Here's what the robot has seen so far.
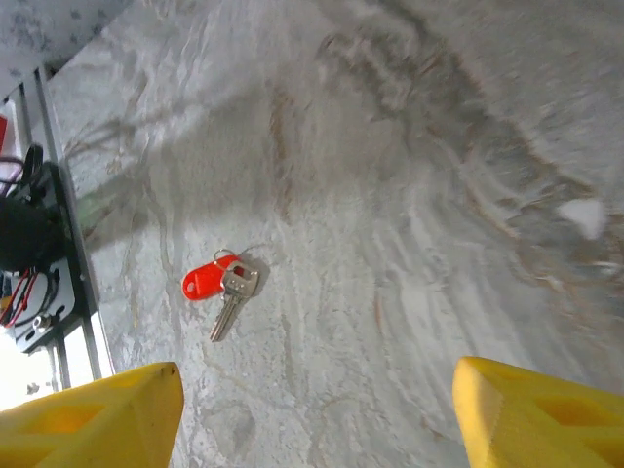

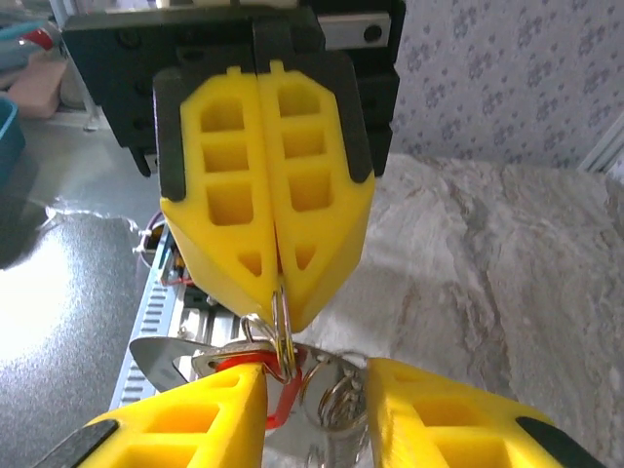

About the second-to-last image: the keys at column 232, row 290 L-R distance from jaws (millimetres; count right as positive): -53
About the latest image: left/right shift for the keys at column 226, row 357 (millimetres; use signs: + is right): -23
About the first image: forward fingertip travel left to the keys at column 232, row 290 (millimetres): 141
